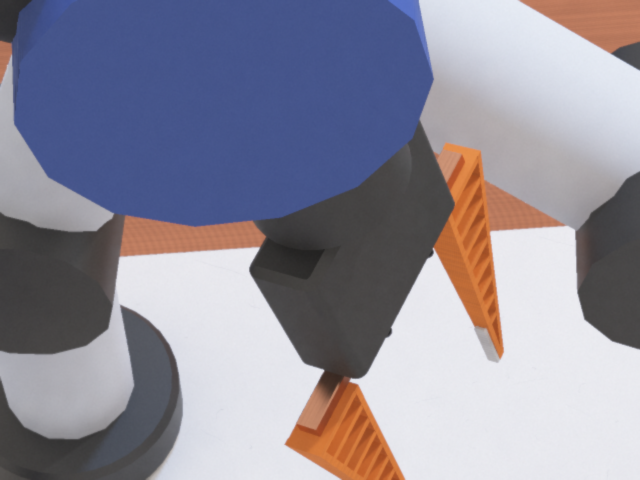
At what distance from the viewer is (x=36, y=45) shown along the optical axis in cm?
48.0

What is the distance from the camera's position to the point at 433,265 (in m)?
1.181

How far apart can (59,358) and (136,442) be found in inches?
3.54

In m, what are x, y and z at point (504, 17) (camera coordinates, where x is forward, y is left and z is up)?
(0.778, -0.074, 0.090)

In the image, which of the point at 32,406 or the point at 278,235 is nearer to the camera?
the point at 278,235

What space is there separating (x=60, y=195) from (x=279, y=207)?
0.359 meters

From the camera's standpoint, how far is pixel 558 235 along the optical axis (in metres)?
1.192

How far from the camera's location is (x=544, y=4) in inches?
47.30

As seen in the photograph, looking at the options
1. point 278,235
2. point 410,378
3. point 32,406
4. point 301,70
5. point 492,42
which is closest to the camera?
point 301,70

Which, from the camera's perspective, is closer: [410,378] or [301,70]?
[301,70]

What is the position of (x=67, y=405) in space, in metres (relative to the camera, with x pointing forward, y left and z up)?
(1.045, 0.136, -0.089)

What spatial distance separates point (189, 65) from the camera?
49.2 centimetres

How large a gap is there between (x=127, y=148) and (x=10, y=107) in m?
0.361

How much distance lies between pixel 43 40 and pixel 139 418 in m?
0.622

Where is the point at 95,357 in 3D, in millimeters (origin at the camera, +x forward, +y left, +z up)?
(1023, 119, -62)

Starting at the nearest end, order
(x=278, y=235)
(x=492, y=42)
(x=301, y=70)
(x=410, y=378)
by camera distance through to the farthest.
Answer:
(x=301, y=70), (x=278, y=235), (x=492, y=42), (x=410, y=378)

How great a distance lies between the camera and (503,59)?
77.1cm

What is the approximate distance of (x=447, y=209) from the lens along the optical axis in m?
0.681

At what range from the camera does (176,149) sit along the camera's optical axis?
519mm

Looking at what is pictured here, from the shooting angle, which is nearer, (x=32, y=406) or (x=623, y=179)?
(x=623, y=179)

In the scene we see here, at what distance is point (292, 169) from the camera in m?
0.532

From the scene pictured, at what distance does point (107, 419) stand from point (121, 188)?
55.9cm

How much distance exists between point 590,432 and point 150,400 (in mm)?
253
